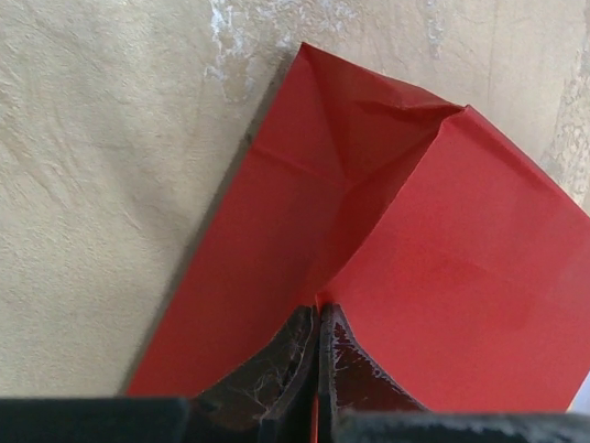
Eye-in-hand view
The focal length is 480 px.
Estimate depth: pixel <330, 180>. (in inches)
7.3in

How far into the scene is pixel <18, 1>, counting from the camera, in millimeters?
137mm

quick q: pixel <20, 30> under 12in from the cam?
yes

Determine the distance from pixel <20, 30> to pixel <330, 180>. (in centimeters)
10.7cm

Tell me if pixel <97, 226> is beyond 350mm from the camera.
no

